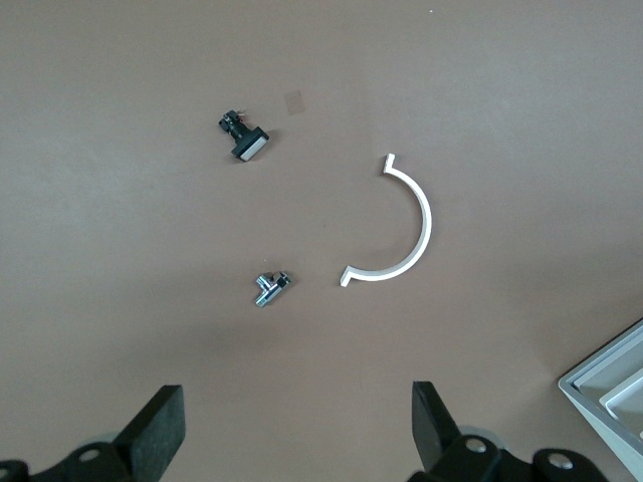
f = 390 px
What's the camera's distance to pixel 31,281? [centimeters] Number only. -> 58.0
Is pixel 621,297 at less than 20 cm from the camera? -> no
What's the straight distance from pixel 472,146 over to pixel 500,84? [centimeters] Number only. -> 8.8
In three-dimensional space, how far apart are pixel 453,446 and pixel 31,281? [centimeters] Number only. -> 67.2
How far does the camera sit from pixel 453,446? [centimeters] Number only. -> 10.7
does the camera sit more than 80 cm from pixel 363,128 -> no
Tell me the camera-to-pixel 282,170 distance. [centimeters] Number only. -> 54.6
